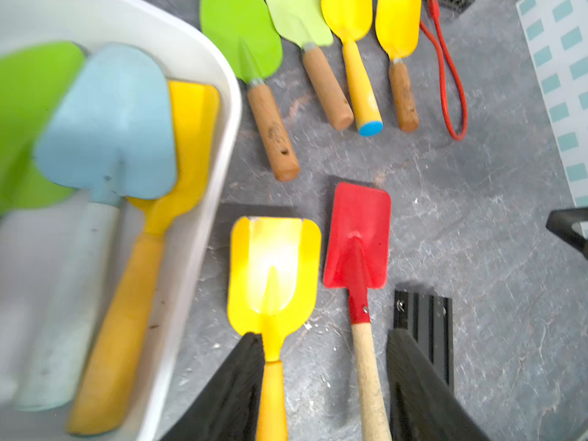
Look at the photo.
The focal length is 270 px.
Is the blue shovel at (113, 121) left or right of the fingertips from this viewpoint?
[A] right
[B] left
Answer: B
Should the gripper translate right or left in the image frame to increase separation from the orange-handled shovel at (192, 131)?
[A] left
[B] right
Answer: B
